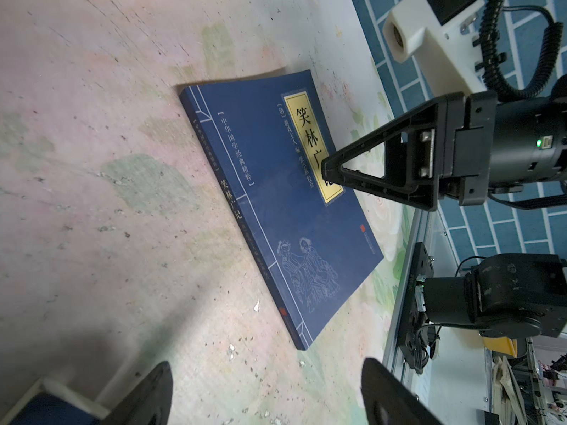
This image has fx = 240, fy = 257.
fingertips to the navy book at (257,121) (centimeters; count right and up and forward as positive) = [-0.4, 7.6, 13.6]
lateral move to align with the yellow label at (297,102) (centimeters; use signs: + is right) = 3.1
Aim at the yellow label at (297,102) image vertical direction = up
